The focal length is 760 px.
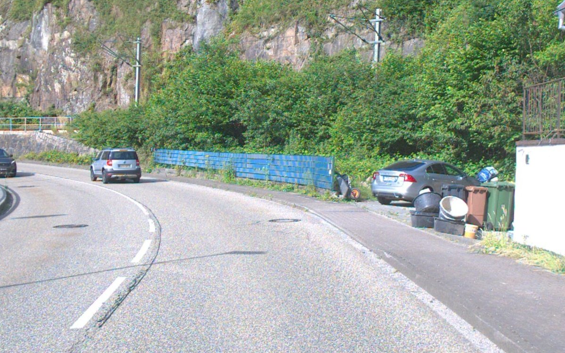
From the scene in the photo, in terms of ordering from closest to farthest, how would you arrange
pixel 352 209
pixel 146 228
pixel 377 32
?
pixel 146 228, pixel 352 209, pixel 377 32

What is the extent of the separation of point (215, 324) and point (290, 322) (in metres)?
0.71

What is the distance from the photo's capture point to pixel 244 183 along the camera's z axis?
32888 mm

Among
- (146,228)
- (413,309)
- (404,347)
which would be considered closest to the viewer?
(404,347)

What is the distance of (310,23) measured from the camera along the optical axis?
54367mm

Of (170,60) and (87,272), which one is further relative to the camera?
(170,60)

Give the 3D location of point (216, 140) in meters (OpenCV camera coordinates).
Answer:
(-3.62, -1.85, 41.56)

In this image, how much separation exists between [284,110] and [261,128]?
5.73 ft

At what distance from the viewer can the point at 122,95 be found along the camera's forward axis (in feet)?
214

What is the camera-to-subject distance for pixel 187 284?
9293 mm

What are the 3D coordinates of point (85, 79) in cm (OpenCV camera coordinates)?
(-1778, -834, 6803)

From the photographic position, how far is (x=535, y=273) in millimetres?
9728

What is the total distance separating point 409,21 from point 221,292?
44.0 metres

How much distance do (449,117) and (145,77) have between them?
1531 inches

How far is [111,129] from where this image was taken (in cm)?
5090

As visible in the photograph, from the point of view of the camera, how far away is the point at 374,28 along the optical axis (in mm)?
52345

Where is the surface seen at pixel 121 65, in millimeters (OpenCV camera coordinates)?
(-14150, -9293, 66046)

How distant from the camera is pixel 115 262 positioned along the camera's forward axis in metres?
11.3

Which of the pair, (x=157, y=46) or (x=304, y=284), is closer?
(x=304, y=284)

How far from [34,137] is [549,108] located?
45.8m

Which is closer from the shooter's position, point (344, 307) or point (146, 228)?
point (344, 307)

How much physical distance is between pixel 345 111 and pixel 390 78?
261 centimetres

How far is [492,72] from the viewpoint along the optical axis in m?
29.6
